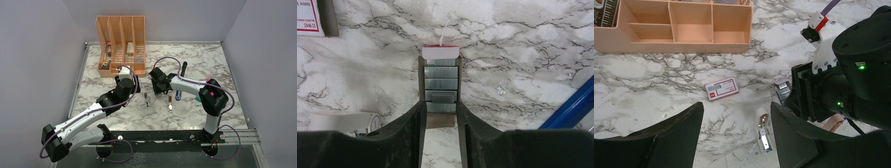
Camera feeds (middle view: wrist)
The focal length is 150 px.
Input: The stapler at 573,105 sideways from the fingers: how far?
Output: Approximately 143 millimeters to the right.
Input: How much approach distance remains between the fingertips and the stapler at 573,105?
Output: It's 6 millimeters.
